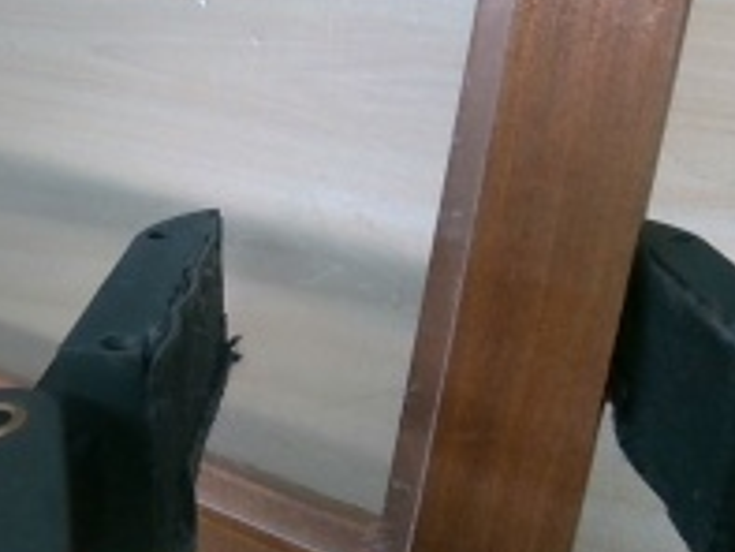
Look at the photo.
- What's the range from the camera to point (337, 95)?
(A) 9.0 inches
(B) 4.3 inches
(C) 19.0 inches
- A
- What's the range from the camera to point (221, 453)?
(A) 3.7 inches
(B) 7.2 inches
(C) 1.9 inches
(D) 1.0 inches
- B
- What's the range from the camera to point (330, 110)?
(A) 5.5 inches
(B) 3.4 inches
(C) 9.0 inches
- C
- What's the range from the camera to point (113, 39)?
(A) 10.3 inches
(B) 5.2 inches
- A
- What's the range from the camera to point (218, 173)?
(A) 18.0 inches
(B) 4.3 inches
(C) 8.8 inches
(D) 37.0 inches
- C
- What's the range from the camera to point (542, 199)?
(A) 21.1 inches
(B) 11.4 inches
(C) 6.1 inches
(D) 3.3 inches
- D
